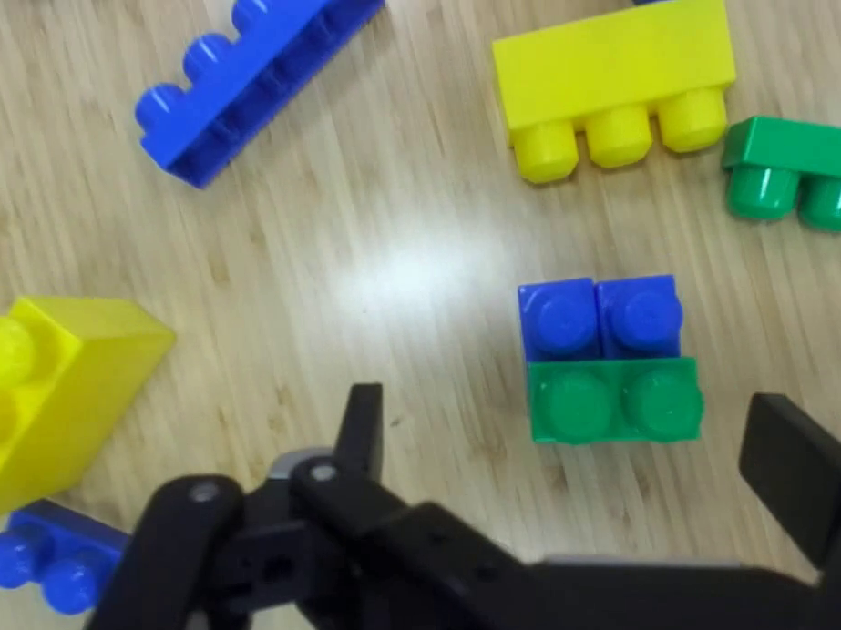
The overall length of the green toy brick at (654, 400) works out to 0.062 m.
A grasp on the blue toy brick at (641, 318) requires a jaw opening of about 0.031 m.
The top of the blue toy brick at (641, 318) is 0.066 m above the table.
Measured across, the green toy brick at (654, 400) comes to 0.030 m.
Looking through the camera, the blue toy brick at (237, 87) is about 0.290 m away.
